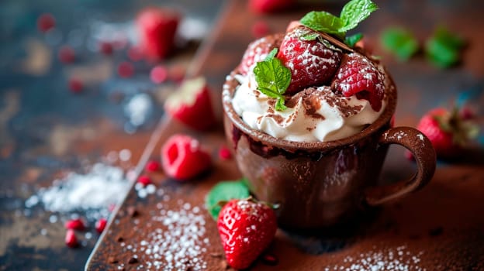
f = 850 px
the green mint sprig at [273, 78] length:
0.03 m
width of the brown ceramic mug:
0.08 m
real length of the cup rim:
0.08 m
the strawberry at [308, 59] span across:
0.03 m
